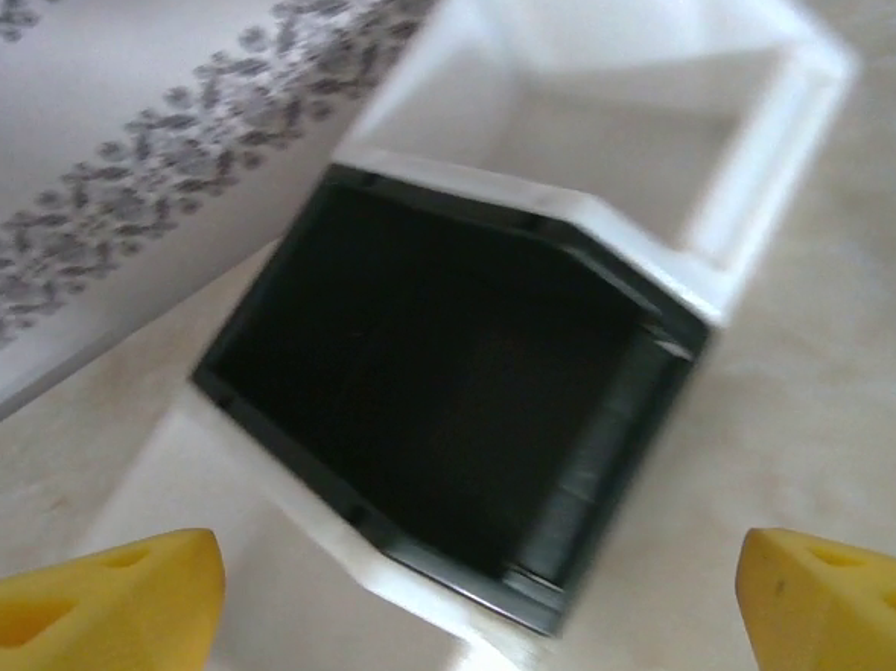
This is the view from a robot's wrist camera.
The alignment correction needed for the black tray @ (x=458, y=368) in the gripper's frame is 1 centimetre left and 7 centimetres down.
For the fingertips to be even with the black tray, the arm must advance 18 centimetres.
